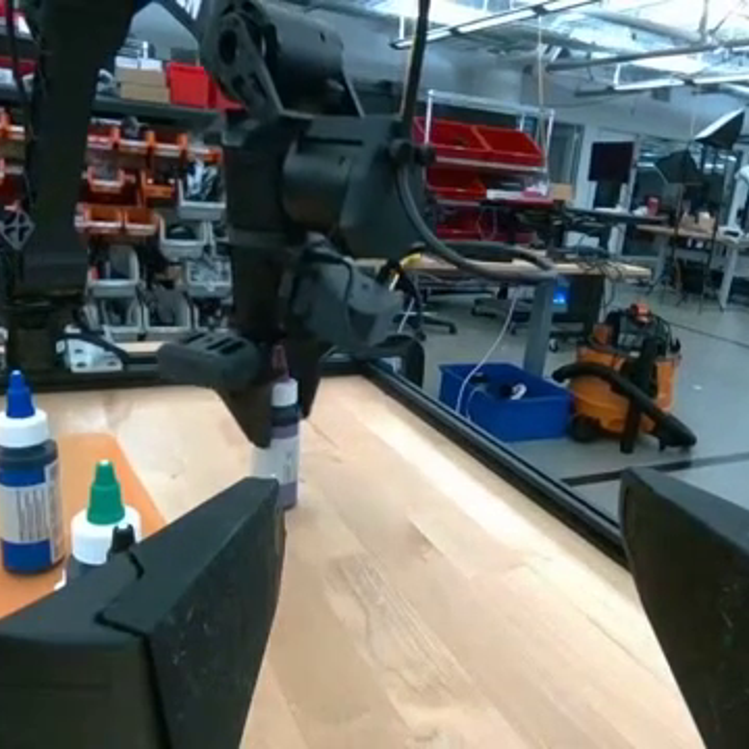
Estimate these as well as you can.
Q: If we only count the gripper's forward direction, how far is the bottle seen at (23, 456) from the fingertips, in centimeters?
A: 23.3 centimeters from the fingertips.
Q: To grab the bottle seen at (23, 456), do I steer left or right?
A: That's left.
